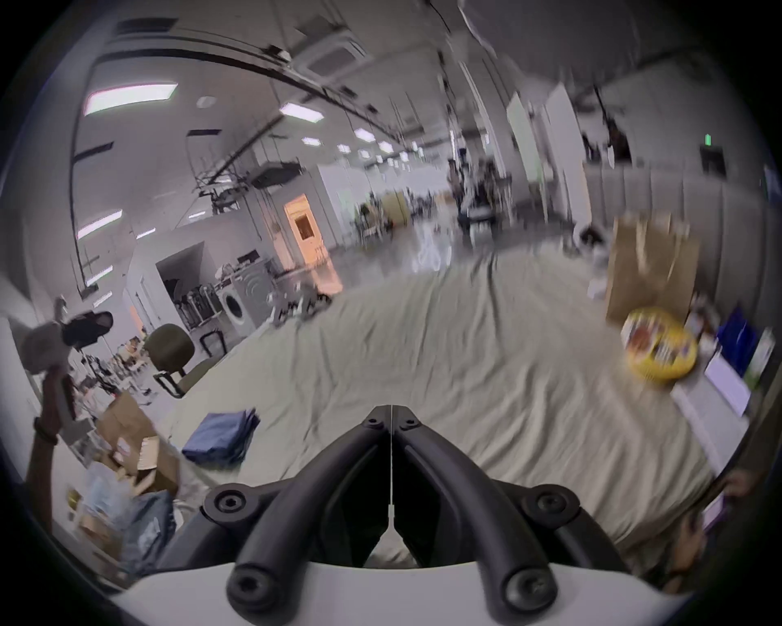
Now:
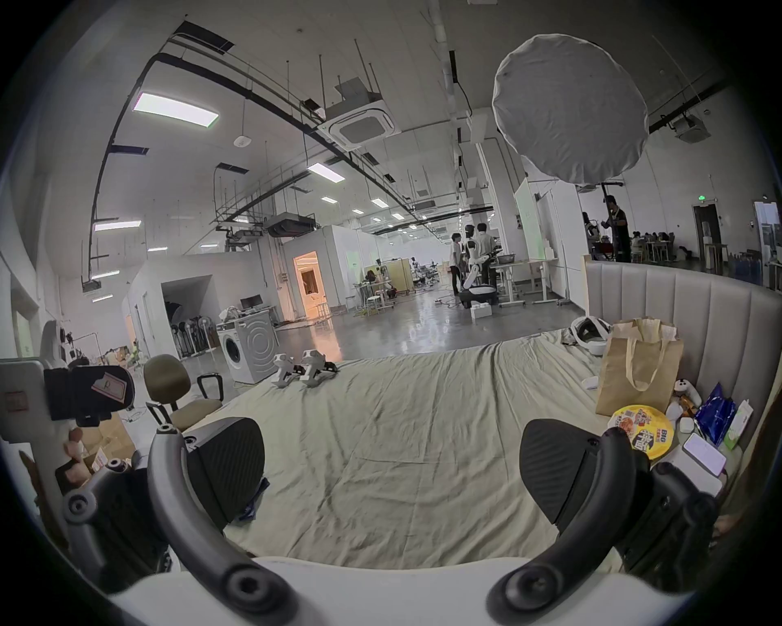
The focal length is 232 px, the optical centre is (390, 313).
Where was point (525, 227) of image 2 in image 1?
[521, 147]
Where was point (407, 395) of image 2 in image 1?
[399, 310]
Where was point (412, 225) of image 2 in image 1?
[403, 155]
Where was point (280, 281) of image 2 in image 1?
[273, 232]
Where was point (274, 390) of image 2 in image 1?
[270, 330]
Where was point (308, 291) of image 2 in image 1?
[304, 237]
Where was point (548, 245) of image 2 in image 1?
[547, 164]
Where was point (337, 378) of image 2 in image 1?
[330, 307]
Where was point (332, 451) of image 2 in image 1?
[321, 377]
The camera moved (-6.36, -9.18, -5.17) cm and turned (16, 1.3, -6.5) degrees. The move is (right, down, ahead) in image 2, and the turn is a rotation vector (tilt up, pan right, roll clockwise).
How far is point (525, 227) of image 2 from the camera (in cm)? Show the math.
In image 1: (521, 147)
Lens distortion: too large to triangulate
Depth ~ 387.0 cm
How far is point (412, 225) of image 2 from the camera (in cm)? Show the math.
In image 1: (403, 155)
Lens distortion: too large to triangulate
Depth ~ 739.9 cm
